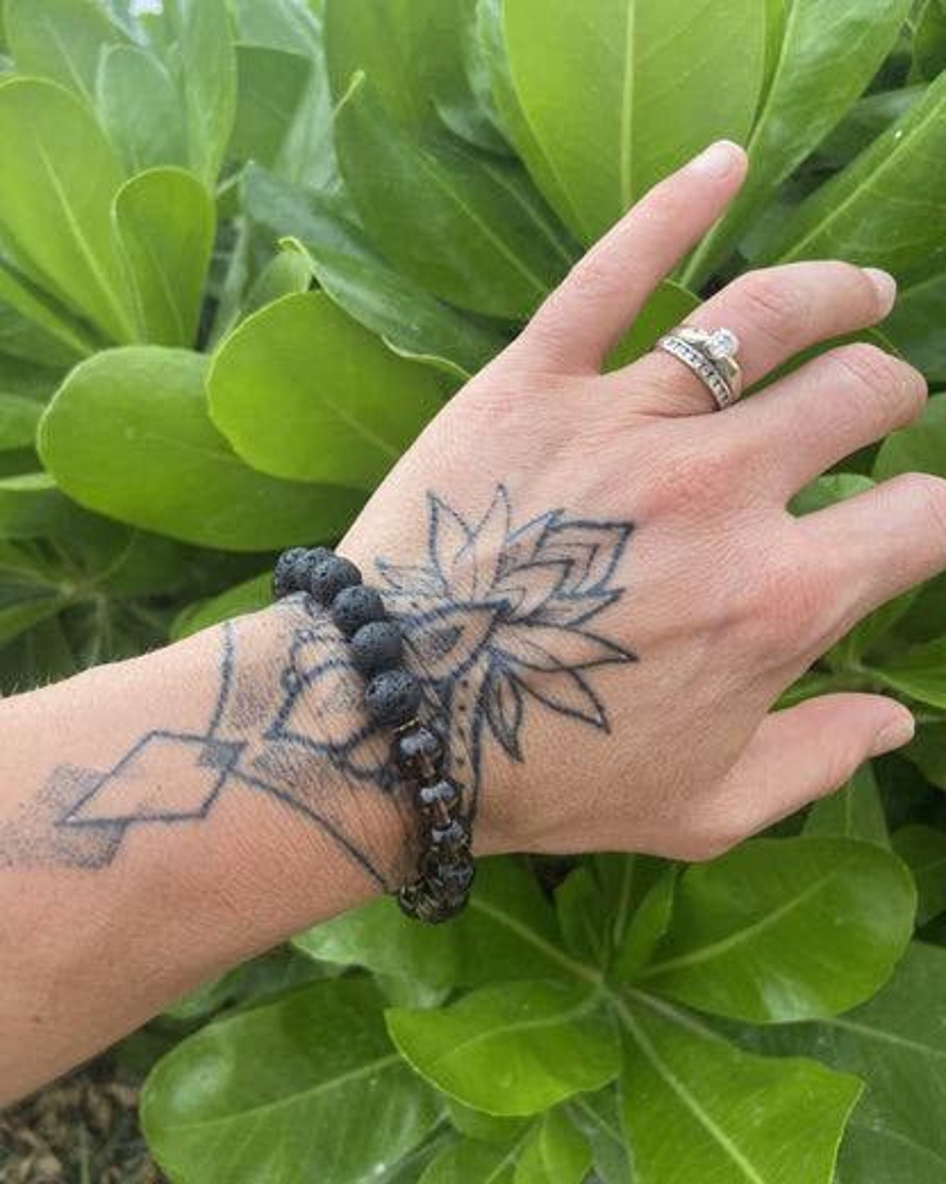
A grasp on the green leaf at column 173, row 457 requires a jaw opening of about 3.9 centimetres.
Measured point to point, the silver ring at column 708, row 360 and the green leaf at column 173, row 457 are 12.3 centimetres apart.
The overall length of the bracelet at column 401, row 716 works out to 7.2 centimetres.
